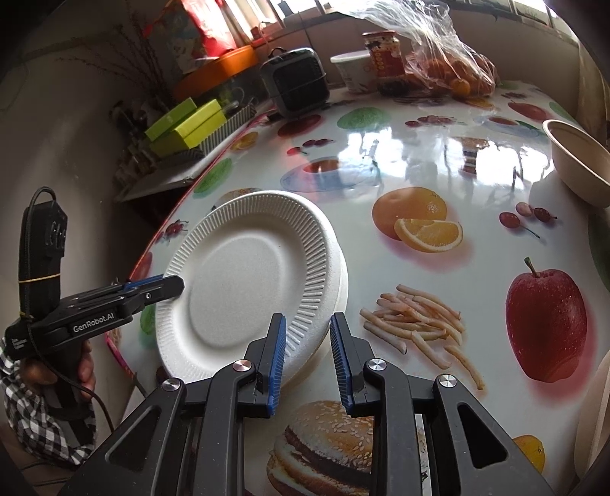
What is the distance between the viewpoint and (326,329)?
120mm

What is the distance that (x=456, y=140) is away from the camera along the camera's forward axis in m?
0.209

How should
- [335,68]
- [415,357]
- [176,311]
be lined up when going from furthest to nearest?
[335,68], [176,311], [415,357]

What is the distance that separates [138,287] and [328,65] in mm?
744

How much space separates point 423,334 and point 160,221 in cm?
115.9

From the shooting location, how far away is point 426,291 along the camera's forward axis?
0.138 metres

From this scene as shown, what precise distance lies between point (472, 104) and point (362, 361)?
427 millimetres

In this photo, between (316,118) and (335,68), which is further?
(335,68)

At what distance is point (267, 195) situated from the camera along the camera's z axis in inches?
7.32

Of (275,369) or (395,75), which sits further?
(395,75)

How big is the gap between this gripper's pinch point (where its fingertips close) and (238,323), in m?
0.054

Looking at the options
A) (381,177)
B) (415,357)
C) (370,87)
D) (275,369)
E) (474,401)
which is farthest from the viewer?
(370,87)

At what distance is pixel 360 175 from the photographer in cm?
22.7

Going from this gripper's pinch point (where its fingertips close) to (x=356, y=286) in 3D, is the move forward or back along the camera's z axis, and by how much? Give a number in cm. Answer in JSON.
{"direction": "forward", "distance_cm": 3.1}

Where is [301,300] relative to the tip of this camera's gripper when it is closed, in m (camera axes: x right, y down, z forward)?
(-0.003, -0.012, 0.008)

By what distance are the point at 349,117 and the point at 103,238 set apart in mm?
1096

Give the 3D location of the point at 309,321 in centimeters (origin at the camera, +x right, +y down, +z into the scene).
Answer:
(0.3, 3.3, 12.3)

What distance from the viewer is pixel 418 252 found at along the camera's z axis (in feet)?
0.511

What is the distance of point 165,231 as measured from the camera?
332mm

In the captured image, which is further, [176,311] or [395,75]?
[395,75]

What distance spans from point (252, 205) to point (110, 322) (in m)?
0.145

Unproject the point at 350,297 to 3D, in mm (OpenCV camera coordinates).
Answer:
(32, 26, 157)

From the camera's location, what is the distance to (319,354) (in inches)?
5.16

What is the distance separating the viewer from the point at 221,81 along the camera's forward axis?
1.668ft

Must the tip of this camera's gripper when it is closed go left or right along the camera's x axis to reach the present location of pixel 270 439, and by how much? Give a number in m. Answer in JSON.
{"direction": "left", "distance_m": 0.023}

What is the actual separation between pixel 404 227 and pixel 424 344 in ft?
0.301

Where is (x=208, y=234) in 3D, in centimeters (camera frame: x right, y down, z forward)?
(-8.9, -2.3, 20.4)
